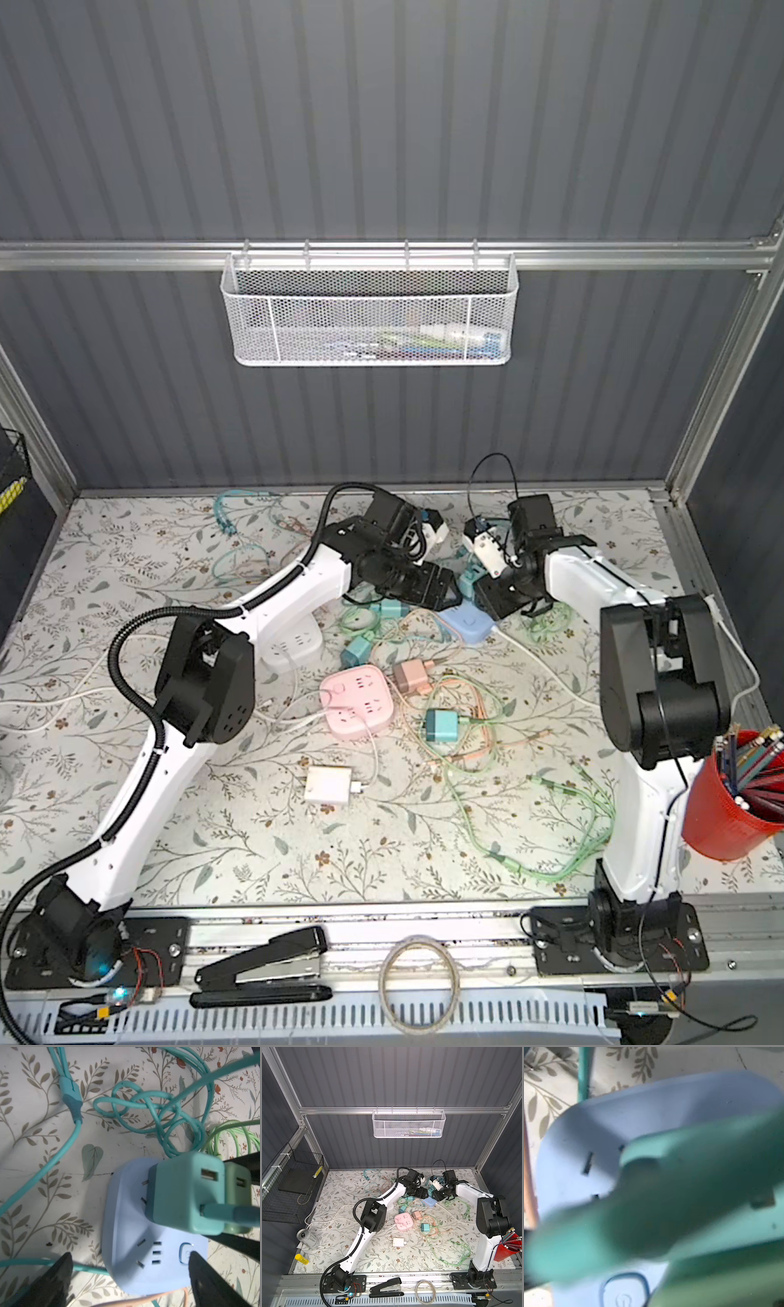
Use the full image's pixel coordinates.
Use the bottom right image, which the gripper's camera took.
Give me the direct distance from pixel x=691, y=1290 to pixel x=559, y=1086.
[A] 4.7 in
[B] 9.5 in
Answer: A
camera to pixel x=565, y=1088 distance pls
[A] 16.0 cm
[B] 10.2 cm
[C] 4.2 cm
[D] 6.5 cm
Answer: A
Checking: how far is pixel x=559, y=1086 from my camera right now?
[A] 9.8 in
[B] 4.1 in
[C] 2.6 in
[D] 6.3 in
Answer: D
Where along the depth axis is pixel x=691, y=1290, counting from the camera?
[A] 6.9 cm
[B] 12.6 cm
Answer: A
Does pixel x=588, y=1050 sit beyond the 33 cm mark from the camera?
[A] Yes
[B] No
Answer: B
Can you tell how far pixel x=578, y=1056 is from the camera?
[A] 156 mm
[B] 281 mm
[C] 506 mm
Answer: A
